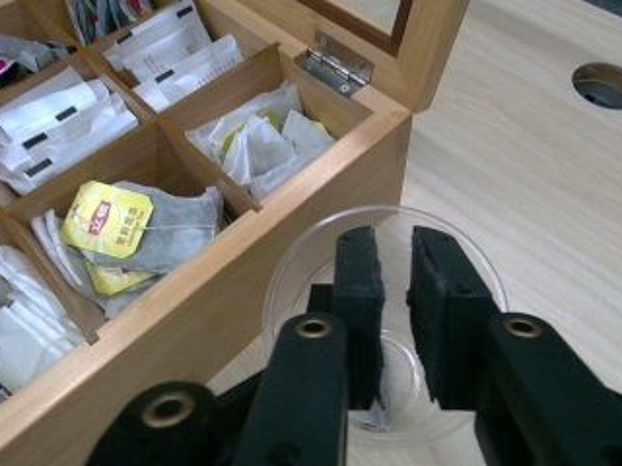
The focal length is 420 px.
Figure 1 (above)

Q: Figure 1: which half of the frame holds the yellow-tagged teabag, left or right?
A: left
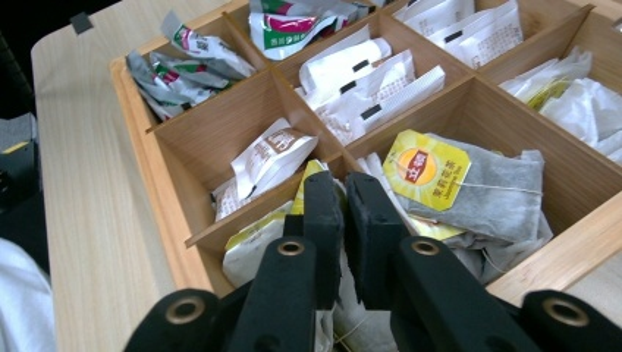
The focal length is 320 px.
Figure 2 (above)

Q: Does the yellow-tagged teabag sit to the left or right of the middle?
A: right
